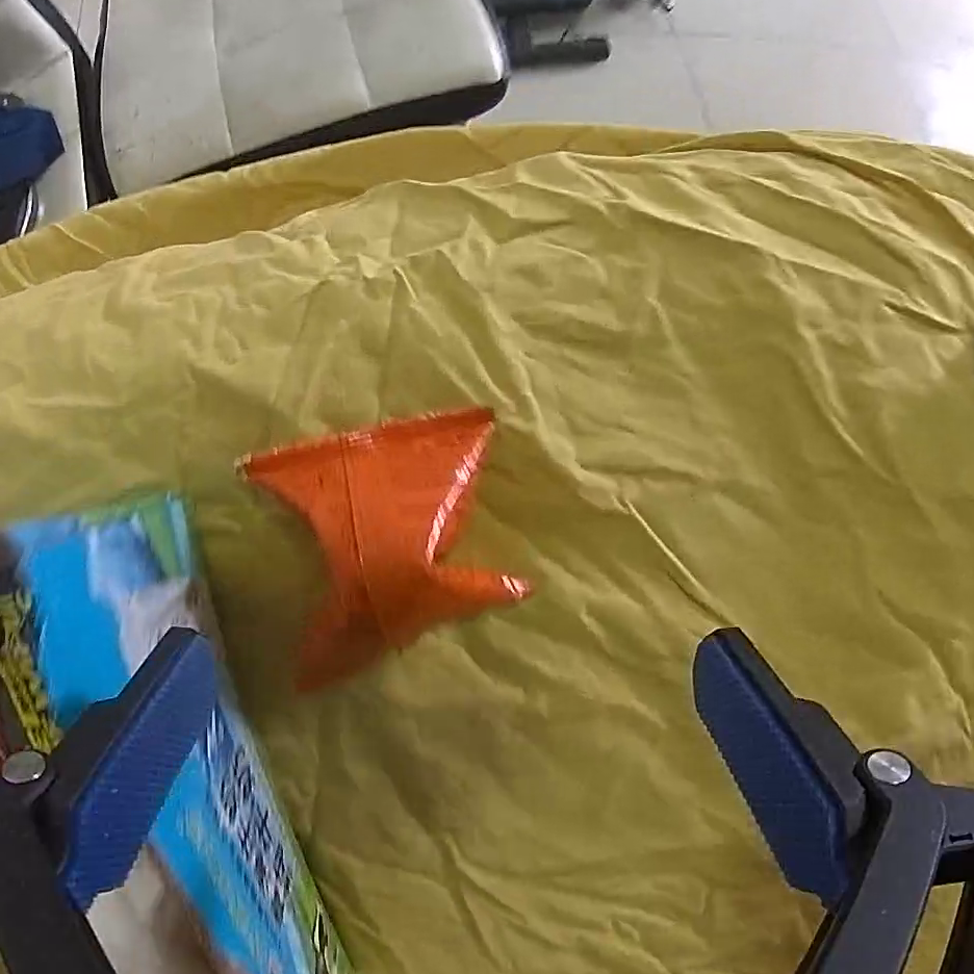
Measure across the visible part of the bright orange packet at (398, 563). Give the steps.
Physical span ≈ 7.2 cm
Endpoints: (363, 430), (418, 638)
Apparent span = √((418 - 363)² + (638 - 430)²) = 215 px
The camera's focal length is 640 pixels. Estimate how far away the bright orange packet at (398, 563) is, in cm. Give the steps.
Depth = focal length × physical span / apparent span = 640 × 7.2 / 215 = 21.4 cm
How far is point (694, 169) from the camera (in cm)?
26.3
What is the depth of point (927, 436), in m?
0.26
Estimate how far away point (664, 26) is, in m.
0.93
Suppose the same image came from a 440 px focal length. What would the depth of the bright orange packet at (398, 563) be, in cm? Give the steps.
Depth = focal length × physical span / apparent span = 440 × 7.2 / 215 = 14.7 cm
